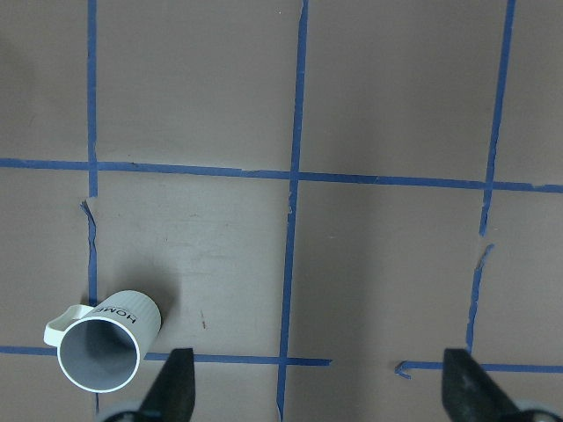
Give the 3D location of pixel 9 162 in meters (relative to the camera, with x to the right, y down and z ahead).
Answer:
(-0.323, -0.059, 0.478)

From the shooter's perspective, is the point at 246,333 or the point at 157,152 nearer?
the point at 157,152

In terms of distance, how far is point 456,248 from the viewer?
509 mm

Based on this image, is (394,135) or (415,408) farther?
(415,408)

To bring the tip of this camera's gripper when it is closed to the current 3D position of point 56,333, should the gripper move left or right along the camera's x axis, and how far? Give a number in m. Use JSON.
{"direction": "left", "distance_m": 0.247}

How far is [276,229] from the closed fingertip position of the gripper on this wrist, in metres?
0.34

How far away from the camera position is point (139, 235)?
496 mm

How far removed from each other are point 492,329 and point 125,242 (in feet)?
1.56

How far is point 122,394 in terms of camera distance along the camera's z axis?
0.53 metres

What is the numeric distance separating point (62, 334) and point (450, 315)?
0.45 meters

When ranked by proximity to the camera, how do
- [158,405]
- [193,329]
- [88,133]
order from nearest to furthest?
[158,405], [88,133], [193,329]

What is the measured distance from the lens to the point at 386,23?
471 mm

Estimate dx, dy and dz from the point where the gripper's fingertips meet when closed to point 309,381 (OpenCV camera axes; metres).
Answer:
(0.020, 0.160, 0.367)

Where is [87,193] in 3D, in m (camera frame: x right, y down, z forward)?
(-0.234, -0.022, 0.487)

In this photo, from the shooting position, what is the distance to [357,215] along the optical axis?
50.0 centimetres

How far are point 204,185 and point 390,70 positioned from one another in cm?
25.8

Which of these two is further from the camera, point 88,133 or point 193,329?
point 193,329

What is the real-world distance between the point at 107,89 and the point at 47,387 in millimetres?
382

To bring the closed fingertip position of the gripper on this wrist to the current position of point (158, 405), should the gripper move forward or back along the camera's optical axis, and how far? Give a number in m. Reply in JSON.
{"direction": "back", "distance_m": 0.050}

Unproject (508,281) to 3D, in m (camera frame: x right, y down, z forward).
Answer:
(0.284, 0.088, 0.517)

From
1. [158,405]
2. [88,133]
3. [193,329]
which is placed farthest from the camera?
[193,329]

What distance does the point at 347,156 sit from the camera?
0.49m

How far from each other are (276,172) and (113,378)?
29.1 cm

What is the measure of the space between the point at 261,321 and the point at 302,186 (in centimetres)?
17.7

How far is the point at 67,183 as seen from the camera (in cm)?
48.4

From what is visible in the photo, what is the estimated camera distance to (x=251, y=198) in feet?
1.62

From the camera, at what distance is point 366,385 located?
20.88 inches
